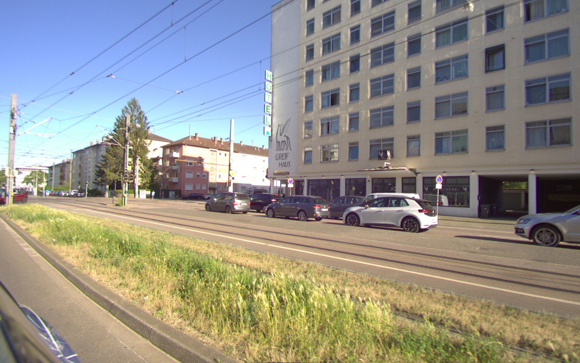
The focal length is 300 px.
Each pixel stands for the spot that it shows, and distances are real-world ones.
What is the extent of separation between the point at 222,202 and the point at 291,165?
13990mm

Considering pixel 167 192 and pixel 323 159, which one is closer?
pixel 323 159

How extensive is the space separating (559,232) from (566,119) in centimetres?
1353

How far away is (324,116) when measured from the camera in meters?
32.0

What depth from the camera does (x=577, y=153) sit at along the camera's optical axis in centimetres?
1843

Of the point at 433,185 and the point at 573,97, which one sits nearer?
the point at 573,97

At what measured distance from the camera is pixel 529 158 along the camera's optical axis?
65.6 feet

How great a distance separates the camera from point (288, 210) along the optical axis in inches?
715

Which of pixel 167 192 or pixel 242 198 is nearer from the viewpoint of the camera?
pixel 242 198

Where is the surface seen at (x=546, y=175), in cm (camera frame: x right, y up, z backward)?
(2182, 38, -2516)

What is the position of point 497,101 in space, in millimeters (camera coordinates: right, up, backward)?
(15320, 5556, -21721)

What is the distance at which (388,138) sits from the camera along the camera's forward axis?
26.8m

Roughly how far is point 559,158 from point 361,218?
1496 cm

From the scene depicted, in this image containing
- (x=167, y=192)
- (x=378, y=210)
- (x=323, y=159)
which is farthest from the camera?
(x=167, y=192)

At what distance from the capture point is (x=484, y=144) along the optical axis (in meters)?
21.8

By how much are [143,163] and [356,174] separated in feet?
163

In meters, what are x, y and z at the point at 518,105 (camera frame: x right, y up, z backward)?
(15.84, 4.96, -20.53)

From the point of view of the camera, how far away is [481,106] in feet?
72.2

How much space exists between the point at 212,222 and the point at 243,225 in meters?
1.72

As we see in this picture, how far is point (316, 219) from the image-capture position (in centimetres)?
1687

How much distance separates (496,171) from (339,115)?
47.3 ft

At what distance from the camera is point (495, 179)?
2763 centimetres

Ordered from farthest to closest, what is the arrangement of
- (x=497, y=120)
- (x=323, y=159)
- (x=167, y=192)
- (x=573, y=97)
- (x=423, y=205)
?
(x=167, y=192)
(x=323, y=159)
(x=497, y=120)
(x=573, y=97)
(x=423, y=205)
